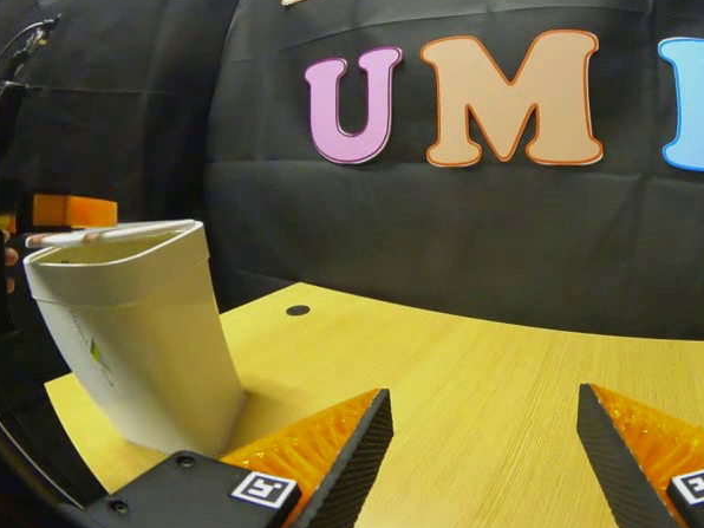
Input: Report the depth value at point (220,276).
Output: 127.2 centimetres.
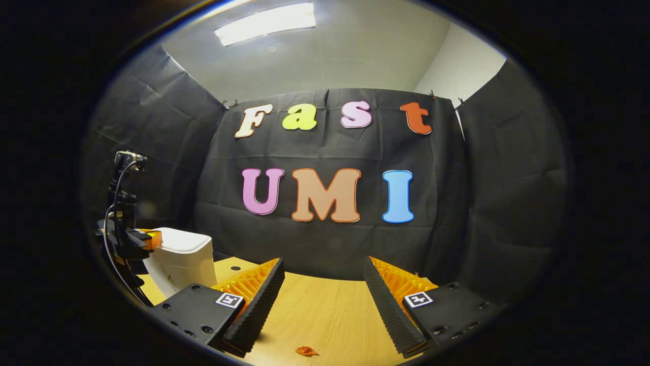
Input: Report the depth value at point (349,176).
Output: 83.8 centimetres.
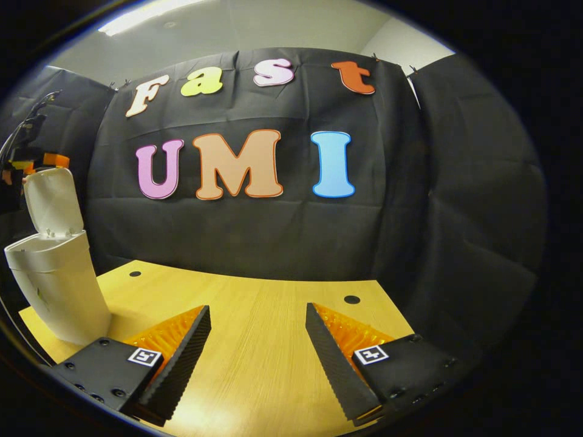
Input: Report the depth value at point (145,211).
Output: 75.2 centimetres.
